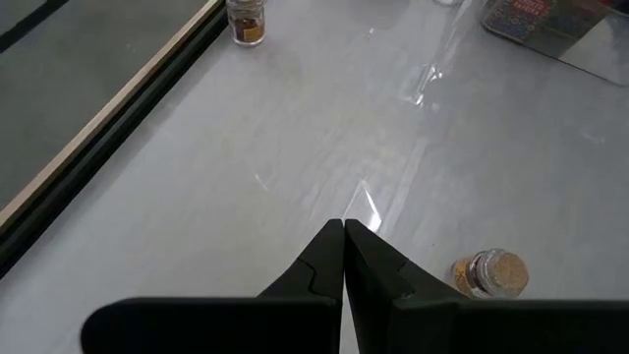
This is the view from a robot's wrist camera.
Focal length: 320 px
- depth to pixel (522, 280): 25.0cm.
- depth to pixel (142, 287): 27.3cm.
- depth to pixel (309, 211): 31.4cm.
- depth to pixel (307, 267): 6.9cm.
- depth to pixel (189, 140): 32.9cm.
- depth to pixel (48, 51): 135.5cm.
